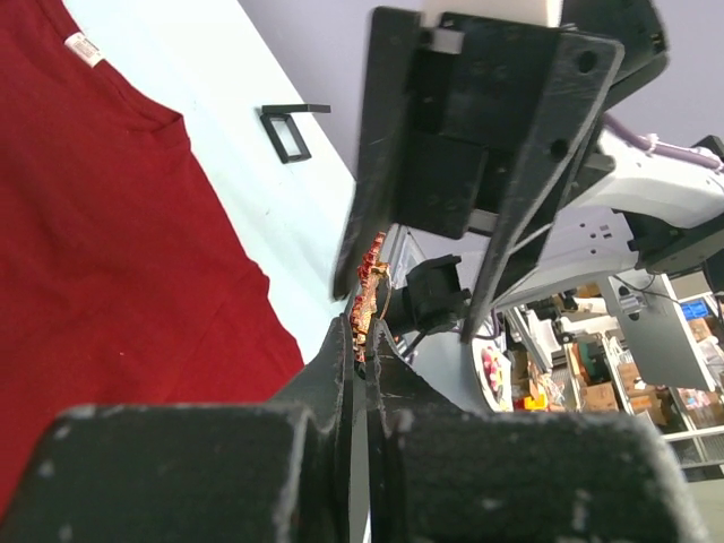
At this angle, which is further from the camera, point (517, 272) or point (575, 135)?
point (517, 272)

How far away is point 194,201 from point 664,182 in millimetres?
423

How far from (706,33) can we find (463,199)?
0.620 meters

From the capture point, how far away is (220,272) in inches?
16.40

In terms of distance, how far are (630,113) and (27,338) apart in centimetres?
76.7

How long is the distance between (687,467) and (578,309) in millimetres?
3451

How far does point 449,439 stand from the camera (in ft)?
0.108

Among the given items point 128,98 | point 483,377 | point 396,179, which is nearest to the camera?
point 396,179

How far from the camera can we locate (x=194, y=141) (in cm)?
46.0

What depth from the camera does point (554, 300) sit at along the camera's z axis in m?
1.580

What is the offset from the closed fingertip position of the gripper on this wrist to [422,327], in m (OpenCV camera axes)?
(0.076, 0.051, 0.432)

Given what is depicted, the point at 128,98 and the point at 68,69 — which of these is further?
the point at 128,98

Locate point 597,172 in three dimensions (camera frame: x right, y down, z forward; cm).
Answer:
(17.5, -7.7, 33.0)

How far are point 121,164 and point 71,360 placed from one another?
0.171 m

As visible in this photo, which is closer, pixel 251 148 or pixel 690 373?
pixel 251 148

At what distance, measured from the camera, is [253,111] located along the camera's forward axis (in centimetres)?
58.0

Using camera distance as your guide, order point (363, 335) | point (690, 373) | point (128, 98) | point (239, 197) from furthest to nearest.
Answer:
point (690, 373)
point (239, 197)
point (128, 98)
point (363, 335)

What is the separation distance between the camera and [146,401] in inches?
12.17

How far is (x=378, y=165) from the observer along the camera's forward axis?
18.0 centimetres

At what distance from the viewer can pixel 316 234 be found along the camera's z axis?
0.604 m

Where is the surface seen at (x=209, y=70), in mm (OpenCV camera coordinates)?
(-188, -246, 528)

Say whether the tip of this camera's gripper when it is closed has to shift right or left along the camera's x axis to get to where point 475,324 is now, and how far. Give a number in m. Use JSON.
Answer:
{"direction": "right", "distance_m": 0.048}

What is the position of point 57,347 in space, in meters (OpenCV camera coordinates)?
(-0.195, 0.046, 0.276)

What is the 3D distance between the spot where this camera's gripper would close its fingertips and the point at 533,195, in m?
0.083

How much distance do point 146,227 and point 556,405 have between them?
4.331 metres

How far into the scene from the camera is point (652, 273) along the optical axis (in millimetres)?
501

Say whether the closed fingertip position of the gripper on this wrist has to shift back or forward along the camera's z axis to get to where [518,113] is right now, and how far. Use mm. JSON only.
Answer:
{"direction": "forward", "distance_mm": 28}
